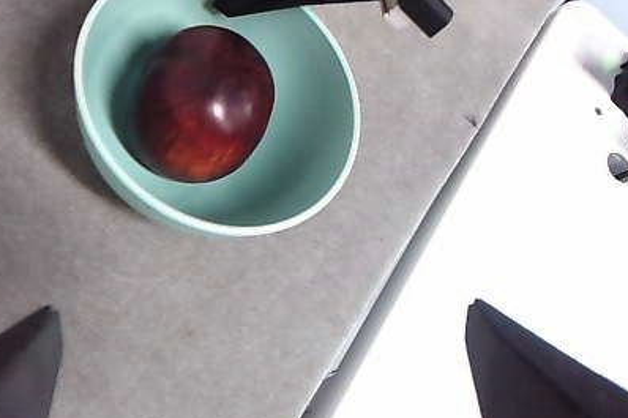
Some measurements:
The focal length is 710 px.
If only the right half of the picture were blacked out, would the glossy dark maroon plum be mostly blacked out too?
no

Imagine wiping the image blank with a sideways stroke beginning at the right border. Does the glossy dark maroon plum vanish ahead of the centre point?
no

